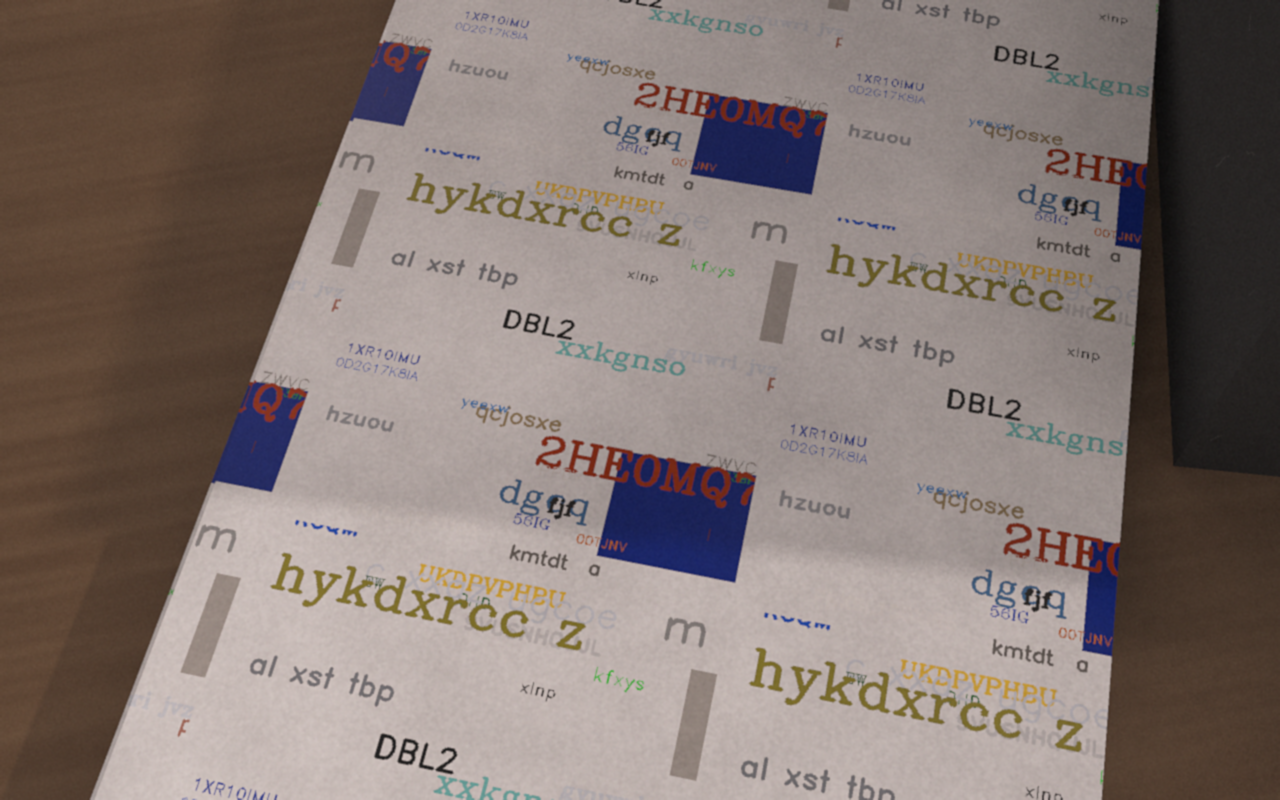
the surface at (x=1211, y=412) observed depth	236 mm.
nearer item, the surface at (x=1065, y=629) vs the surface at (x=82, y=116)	The surface at (x=1065, y=629).
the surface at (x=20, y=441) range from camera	256 mm.
